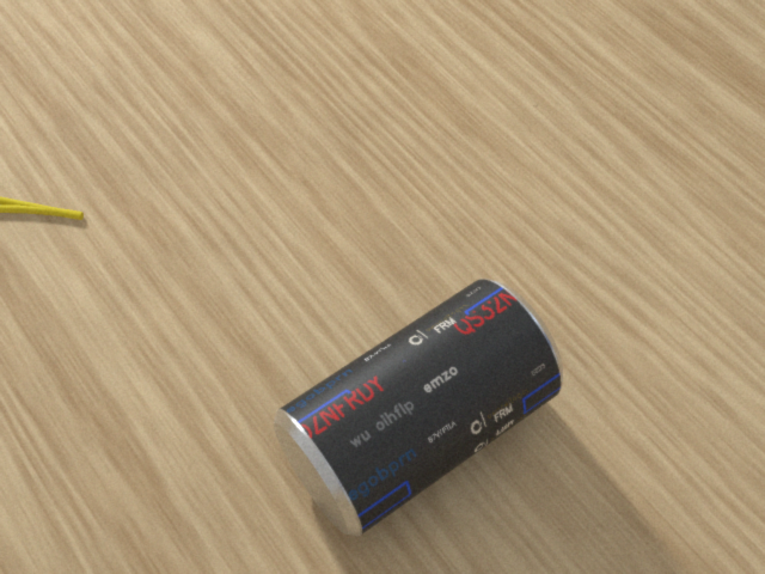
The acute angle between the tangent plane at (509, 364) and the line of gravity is 54°.
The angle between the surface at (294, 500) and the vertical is 90°.
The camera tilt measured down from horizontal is 57°.
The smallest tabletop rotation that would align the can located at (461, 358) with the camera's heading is 57°.
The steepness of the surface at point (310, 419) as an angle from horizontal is 17°.
